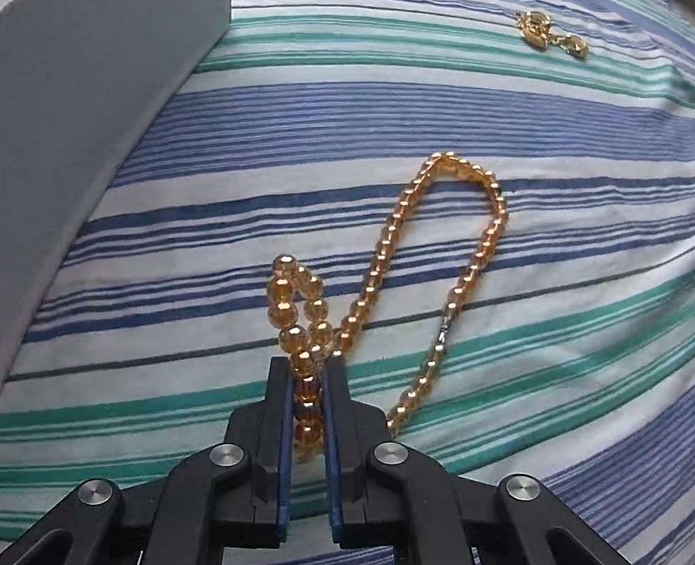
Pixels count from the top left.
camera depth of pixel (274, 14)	222 millimetres.
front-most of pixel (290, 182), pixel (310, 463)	Pixel (310, 463).
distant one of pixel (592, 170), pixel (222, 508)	Pixel (592, 170).
